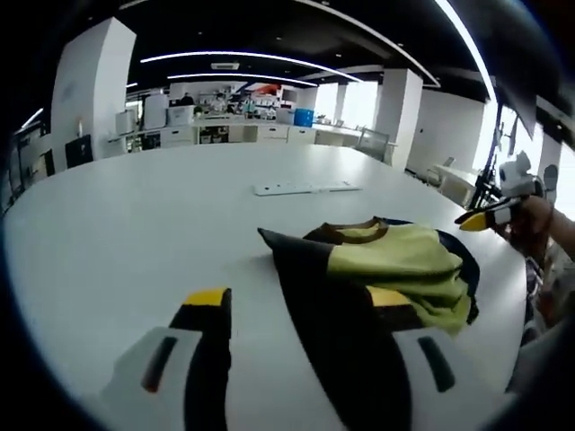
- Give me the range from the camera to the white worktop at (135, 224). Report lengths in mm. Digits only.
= 245
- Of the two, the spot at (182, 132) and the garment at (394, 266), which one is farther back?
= spot at (182, 132)
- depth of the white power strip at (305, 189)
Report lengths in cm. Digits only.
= 44.9
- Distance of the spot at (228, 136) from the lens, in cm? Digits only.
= 441.7
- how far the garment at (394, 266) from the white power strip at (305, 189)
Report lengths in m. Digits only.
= 0.301
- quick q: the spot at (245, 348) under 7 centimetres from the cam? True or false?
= False.
